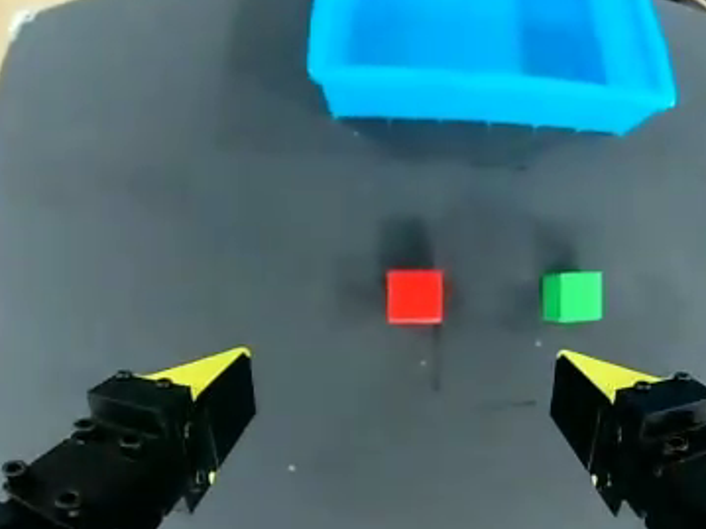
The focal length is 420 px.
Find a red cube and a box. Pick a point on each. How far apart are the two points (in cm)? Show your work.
Red cube: at (413, 297), depth ≈ 23.1 cm
Box: at (488, 16), depth ≈ 30.1 cm
Offset in the image plane ≈ 21.1 cm
Depth offset = 30.1 - 23.1 = 7.0 cm
Distance = √(offset in the image plane² + depth offset²) = √(21.1² + 7.0²) = 22.2 cm
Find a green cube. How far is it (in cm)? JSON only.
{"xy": [575, 297], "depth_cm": 23.4}
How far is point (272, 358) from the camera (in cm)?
24.6
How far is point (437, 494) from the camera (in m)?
0.233
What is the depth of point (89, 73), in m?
0.276
